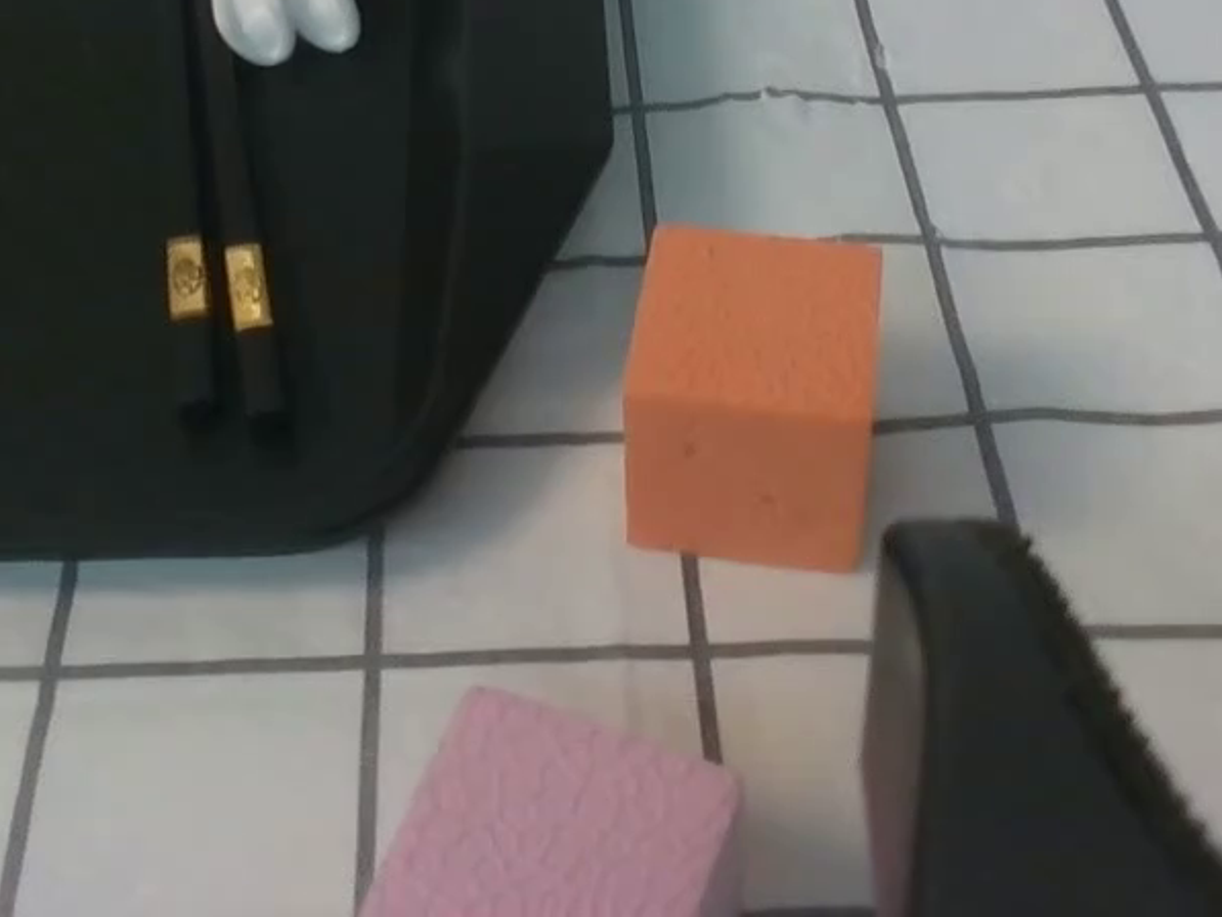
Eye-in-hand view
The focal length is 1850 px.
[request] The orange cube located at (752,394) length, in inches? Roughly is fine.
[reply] 2 inches
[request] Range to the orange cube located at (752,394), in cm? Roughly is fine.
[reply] 26 centimeters
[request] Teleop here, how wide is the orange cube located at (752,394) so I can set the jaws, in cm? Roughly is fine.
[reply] 3 centimeters
